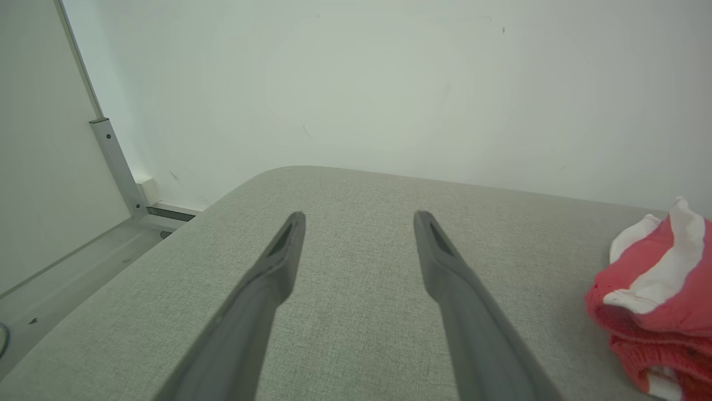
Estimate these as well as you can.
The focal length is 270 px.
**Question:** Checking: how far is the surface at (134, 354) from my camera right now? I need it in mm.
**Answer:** around 207 mm

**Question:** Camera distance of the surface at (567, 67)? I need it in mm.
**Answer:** around 485 mm

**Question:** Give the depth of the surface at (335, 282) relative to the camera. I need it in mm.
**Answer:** around 261 mm

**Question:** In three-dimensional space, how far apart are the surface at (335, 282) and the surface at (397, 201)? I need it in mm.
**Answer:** around 175 mm

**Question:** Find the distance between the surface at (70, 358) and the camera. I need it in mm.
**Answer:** around 206 mm

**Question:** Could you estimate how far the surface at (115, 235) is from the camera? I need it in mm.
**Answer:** around 883 mm

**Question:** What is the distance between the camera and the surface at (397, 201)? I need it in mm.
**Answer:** around 392 mm

